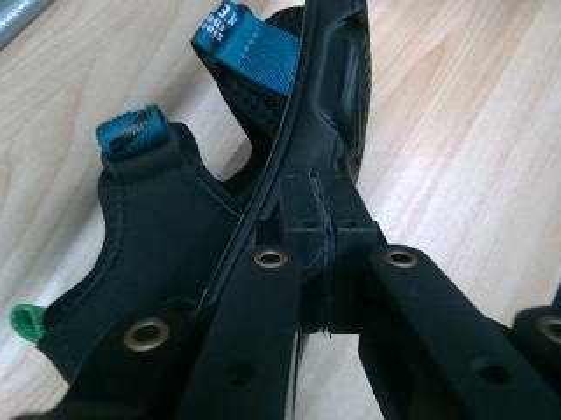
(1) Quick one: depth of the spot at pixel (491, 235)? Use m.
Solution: 0.198
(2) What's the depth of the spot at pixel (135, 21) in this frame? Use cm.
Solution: 19.2
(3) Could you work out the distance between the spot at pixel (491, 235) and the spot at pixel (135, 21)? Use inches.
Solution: 8.4
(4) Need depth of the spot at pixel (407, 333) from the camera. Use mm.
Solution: 61
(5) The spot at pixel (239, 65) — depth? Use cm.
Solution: 14.1
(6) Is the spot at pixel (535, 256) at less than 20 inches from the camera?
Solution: Yes.
